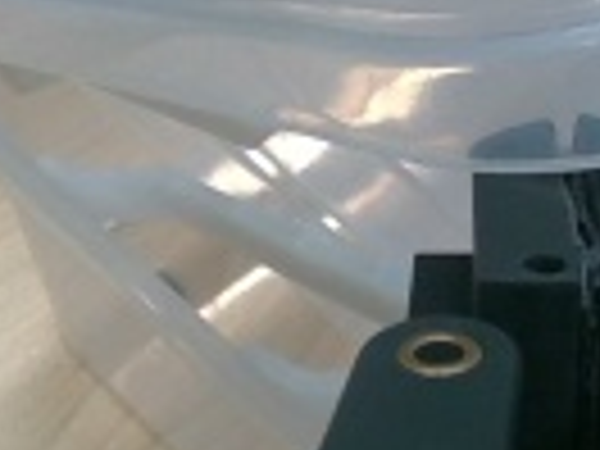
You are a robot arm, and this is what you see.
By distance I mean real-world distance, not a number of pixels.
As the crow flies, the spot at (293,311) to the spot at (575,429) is 21.6 cm.
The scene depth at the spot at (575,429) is 8.4 cm.
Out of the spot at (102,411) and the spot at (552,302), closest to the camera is the spot at (552,302).
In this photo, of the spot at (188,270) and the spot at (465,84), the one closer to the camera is the spot at (465,84).
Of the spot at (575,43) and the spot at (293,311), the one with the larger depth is the spot at (293,311).
